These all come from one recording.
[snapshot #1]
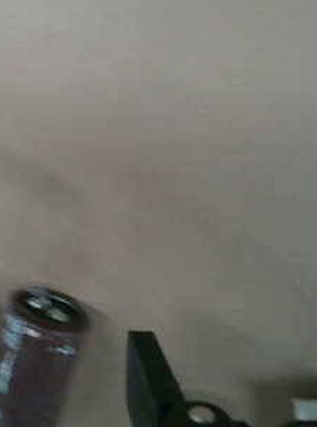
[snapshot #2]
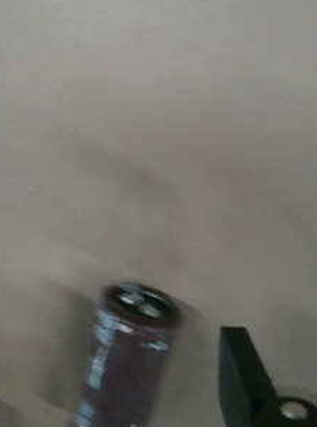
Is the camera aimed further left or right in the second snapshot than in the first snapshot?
left

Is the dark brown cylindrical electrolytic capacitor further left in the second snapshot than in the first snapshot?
no

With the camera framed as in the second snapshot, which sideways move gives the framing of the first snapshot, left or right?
right

